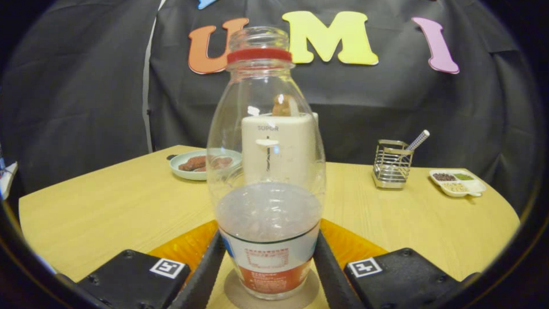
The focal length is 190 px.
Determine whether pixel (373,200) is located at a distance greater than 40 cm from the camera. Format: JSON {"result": false}
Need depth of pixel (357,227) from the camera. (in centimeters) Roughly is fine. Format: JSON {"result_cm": 23}
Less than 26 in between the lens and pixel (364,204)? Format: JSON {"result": true}
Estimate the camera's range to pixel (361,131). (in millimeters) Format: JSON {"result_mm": 542}
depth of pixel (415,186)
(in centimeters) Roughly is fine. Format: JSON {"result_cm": 32}
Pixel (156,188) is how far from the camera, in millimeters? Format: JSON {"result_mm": 351}
